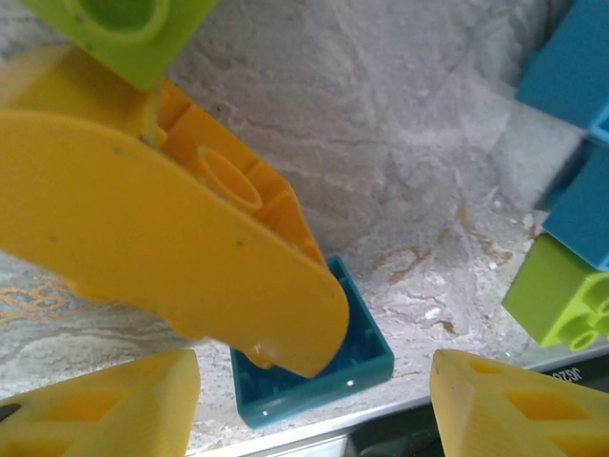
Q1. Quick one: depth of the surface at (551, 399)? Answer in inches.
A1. Approx. 2.7 inches

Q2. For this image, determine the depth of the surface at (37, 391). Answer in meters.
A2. Approx. 0.068 meters

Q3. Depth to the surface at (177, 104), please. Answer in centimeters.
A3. Approx. 6.1 centimeters

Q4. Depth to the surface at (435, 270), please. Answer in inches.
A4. Approx. 4.4 inches

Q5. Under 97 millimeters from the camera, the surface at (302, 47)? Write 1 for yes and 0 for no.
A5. 1

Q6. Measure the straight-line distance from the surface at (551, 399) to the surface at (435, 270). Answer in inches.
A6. Approx. 1.9 inches

